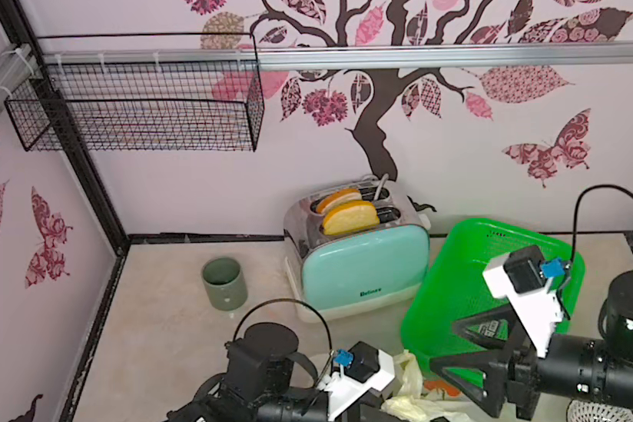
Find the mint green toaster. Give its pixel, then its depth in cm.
(331, 276), 97.7 cm
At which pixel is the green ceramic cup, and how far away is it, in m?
(223, 280), 1.063 m
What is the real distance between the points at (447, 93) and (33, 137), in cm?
70.5
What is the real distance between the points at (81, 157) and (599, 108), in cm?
98.5
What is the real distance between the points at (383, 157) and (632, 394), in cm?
77.2
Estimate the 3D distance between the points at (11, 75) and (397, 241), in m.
0.65
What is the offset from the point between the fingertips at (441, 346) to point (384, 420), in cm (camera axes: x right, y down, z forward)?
-5.5, 8.9, 5.9
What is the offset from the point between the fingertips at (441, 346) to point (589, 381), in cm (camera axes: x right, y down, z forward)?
11.6, 2.2, -8.6
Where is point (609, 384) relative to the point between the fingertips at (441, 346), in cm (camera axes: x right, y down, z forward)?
12.7, 2.2, -9.9
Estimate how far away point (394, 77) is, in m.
0.99
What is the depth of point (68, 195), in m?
1.10
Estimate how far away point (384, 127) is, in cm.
107.8
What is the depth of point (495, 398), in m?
0.50
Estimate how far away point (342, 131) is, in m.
1.08
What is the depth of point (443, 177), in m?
1.18
